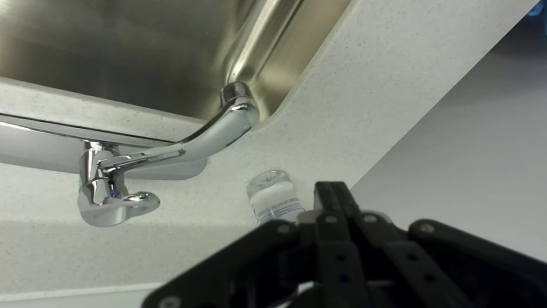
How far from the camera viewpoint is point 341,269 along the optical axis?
9.3cm

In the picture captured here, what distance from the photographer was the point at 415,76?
471mm

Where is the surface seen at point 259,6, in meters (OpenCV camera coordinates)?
(-0.019, -0.203, 0.475)

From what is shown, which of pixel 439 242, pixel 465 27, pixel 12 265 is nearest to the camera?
pixel 439 242

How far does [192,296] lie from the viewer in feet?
0.29

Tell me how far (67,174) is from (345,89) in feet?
1.17

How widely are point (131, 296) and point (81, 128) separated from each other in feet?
0.76

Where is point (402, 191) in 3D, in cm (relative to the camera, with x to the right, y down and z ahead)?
(31.8, 9.2, 85.5)

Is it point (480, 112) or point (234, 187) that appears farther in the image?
point (480, 112)

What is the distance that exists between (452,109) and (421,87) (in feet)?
1.48

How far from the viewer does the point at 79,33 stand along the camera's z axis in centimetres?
42.1

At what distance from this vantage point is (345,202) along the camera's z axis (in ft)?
0.47

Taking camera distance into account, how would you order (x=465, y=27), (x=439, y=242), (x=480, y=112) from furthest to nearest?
(x=480, y=112) → (x=465, y=27) → (x=439, y=242)

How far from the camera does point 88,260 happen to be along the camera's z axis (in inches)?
17.22

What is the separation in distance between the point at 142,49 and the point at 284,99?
0.681 feet

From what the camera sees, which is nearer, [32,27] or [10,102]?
[10,102]

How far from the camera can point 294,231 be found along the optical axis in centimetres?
12.0

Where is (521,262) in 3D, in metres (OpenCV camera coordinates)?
(0.073, 0.032, 0.102)

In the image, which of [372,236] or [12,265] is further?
[12,265]

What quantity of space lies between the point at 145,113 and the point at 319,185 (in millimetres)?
276

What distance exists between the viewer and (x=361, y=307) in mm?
76

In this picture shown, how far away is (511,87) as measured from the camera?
2.653 ft

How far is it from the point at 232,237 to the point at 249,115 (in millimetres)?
411
